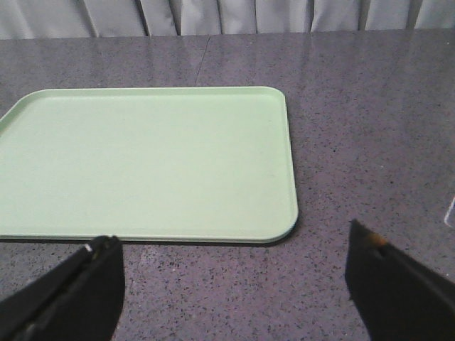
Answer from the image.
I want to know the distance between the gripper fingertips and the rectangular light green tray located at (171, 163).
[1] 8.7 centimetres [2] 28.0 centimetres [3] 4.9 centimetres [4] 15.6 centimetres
2

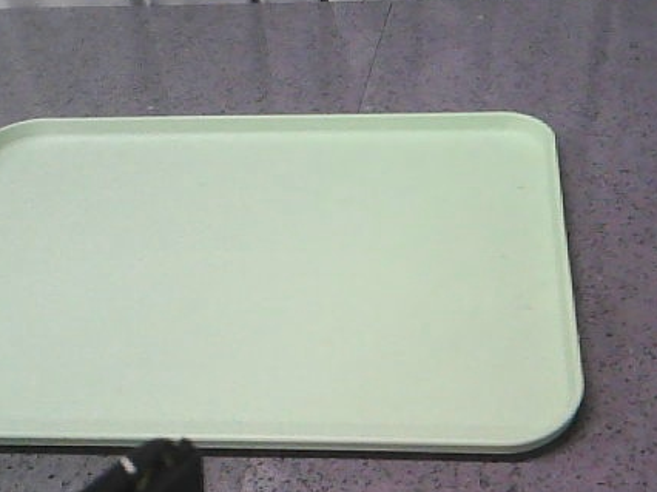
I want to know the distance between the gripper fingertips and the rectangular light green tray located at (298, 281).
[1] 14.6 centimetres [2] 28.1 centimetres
2

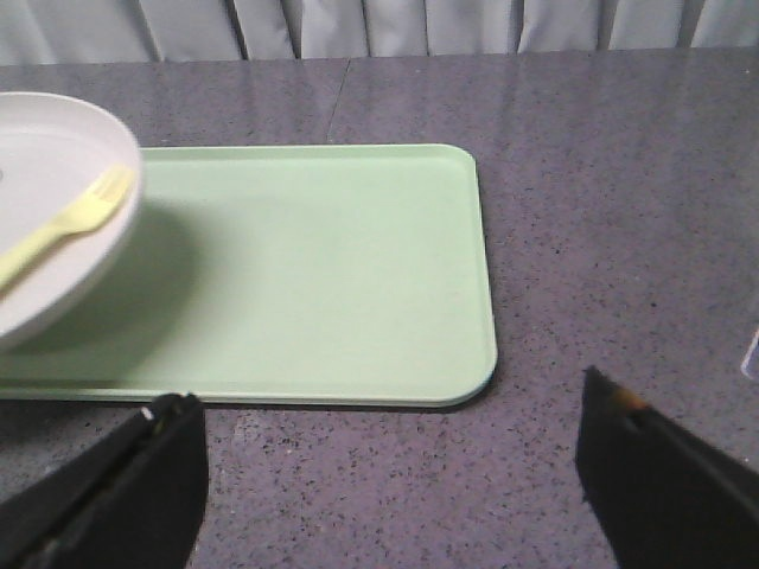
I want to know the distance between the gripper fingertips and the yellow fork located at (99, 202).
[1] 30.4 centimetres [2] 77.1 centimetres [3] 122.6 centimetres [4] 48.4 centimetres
1

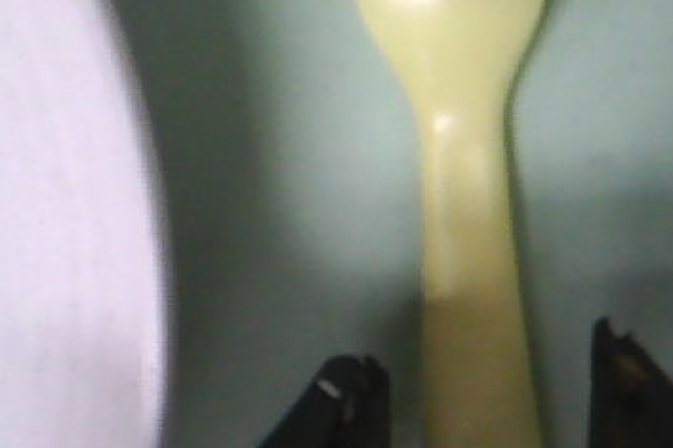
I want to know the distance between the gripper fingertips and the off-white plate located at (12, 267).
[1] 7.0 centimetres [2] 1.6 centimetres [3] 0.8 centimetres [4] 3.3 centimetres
1

